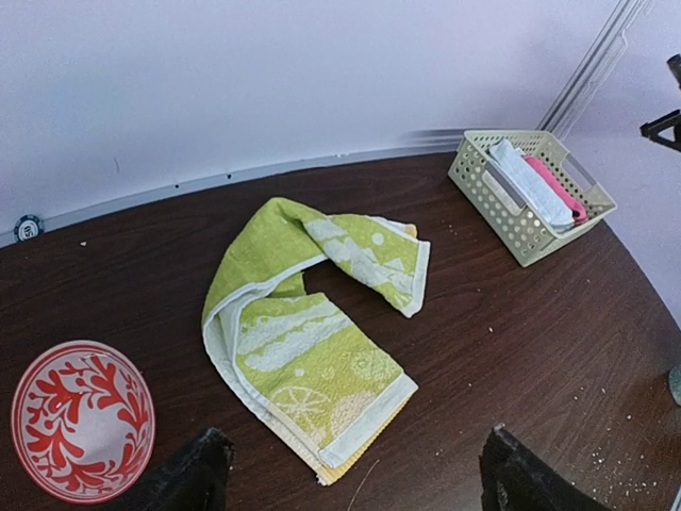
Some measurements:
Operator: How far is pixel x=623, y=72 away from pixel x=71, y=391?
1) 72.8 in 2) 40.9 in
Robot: 2
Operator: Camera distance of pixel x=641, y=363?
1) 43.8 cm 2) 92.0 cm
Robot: 1
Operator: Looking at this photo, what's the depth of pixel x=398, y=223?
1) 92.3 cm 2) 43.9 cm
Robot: 2
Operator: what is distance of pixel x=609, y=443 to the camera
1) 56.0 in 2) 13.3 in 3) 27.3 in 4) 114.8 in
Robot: 2
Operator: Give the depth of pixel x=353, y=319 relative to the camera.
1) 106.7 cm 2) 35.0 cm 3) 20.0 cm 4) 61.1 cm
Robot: 2
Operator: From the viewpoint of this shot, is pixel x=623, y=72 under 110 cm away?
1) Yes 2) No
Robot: 1
